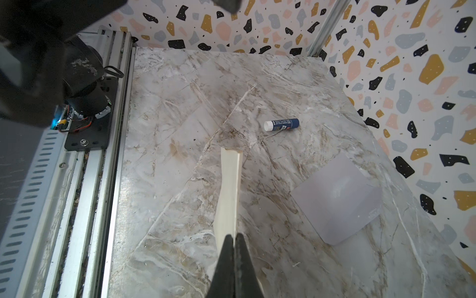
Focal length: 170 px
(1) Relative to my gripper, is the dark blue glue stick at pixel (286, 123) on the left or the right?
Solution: right
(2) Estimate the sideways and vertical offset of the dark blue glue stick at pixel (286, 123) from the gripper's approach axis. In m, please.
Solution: right by 0.146 m / down by 0.062 m
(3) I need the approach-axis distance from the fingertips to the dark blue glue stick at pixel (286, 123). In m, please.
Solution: roughly 0.366 m
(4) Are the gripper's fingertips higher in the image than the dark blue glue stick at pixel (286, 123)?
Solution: no
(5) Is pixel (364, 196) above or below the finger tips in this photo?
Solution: above
